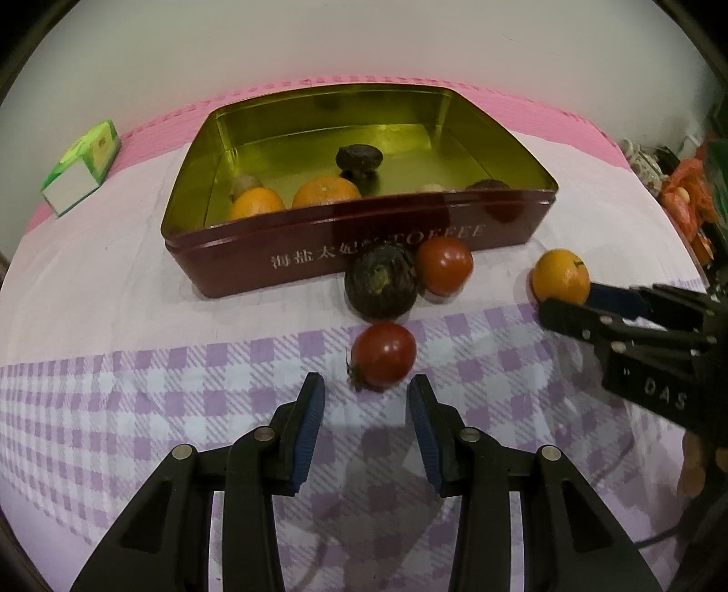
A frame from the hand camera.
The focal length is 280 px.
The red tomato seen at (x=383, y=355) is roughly 1.1 in across.
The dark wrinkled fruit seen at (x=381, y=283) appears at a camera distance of 5.2 in.
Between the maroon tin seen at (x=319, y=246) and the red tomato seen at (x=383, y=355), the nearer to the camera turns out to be the red tomato.
